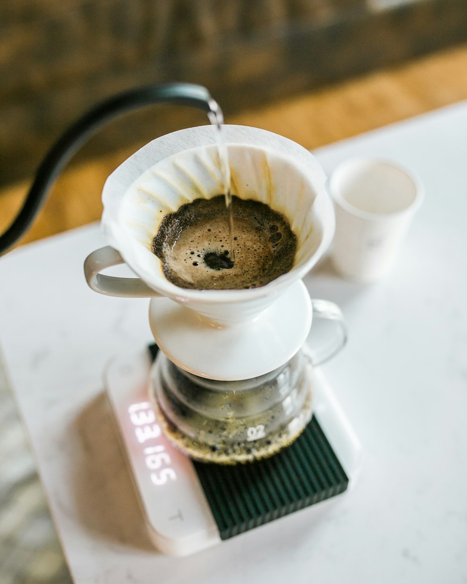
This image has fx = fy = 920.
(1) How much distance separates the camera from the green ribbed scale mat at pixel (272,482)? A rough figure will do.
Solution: 0.61 metres
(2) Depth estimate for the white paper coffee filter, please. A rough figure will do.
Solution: 0.53 metres
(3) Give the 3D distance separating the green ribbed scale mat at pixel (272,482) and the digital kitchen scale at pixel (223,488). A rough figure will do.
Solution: 0.03 metres
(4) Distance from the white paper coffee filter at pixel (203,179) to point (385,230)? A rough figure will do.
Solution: 0.23 metres
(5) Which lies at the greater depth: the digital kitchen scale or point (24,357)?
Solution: Point (24,357)
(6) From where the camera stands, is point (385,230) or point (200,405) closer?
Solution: Point (200,405)
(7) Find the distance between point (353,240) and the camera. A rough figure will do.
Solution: 0.73 metres
